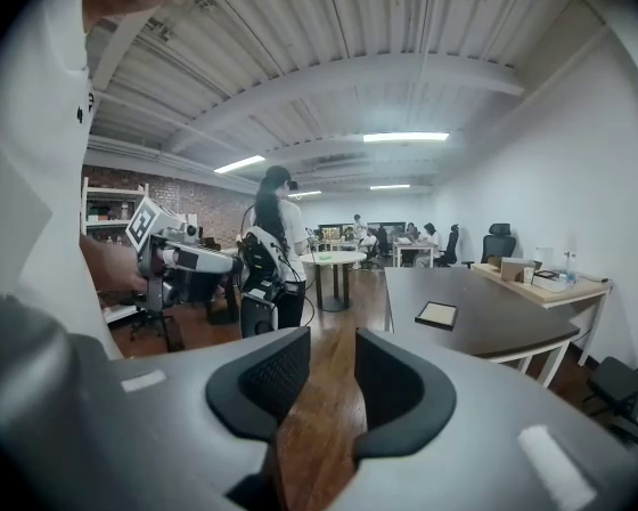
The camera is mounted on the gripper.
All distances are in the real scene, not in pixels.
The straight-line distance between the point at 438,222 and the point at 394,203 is 4.4 feet.
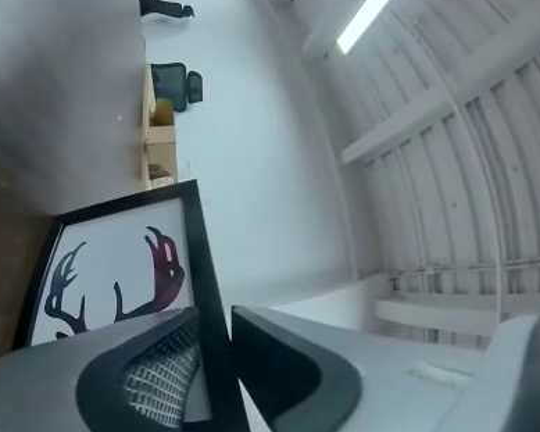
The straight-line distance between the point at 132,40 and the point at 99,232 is 2.2 feet.
